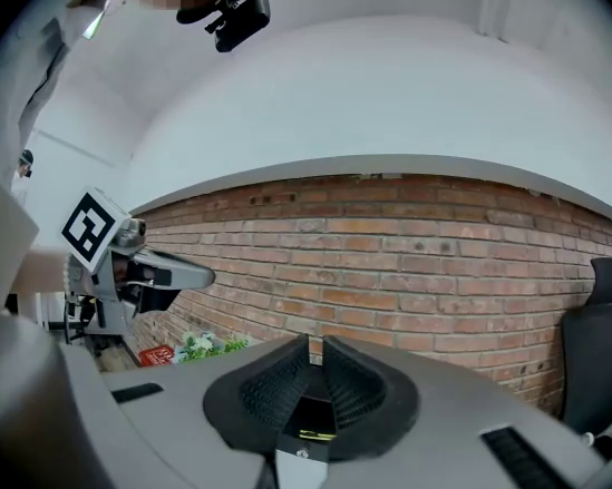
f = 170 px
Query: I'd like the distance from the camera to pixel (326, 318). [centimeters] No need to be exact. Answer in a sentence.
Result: Pixel (326, 318) sits about 54 centimeters away.
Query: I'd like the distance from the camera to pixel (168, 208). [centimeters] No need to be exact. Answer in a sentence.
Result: Pixel (168, 208) sits about 108 centimeters away.
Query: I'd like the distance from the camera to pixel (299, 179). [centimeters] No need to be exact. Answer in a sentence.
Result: Pixel (299, 179) sits about 69 centimeters away.
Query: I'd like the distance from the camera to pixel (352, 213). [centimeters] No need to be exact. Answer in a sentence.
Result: Pixel (352, 213) sits about 58 centimeters away.
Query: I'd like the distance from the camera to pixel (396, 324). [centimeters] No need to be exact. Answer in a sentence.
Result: Pixel (396, 324) sits about 46 centimeters away.
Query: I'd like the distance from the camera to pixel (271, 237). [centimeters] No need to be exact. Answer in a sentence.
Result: Pixel (271, 237) sits about 68 centimeters away.
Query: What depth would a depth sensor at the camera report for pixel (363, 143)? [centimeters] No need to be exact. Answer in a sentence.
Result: The depth is 45 centimeters.
